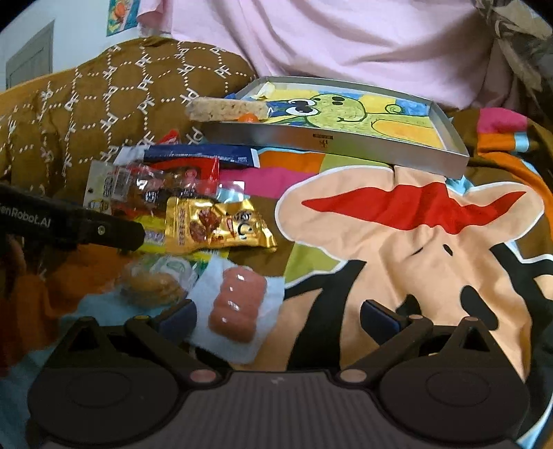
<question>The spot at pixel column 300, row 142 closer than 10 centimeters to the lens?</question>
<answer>no</answer>
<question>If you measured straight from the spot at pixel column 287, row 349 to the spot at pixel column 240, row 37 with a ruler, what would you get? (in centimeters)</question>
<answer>roughly 58.8 centimeters</answer>
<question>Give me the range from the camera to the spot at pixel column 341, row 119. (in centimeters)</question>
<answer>Approximately 37.0 centimeters.</answer>
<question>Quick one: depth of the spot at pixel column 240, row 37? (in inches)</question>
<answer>The depth is 16.7 inches.</answer>
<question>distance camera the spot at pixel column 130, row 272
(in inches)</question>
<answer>Around 6.7 inches.</answer>
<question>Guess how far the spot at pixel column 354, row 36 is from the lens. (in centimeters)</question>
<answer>I'd say 38.7 centimeters.</answer>
